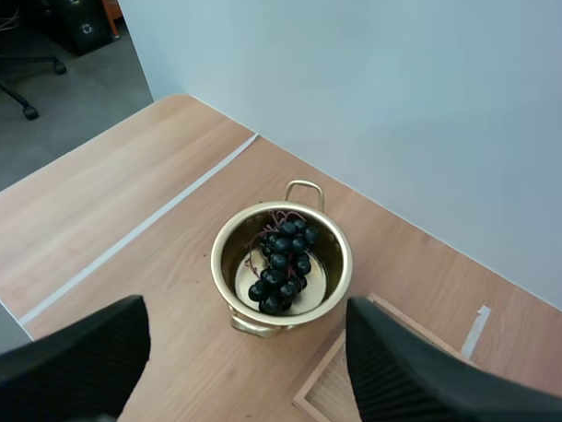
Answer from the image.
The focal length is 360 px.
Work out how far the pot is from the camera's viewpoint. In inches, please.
about 15.1 in
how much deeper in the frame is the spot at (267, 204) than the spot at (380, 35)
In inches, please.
about 3.4 in
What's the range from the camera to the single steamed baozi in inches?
This image doesn't seem to have a single steamed baozi in it.
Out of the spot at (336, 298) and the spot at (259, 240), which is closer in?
the spot at (336, 298)
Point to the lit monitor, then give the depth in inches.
No lit monitor in view, so I can't say.
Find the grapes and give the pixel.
(282, 261)
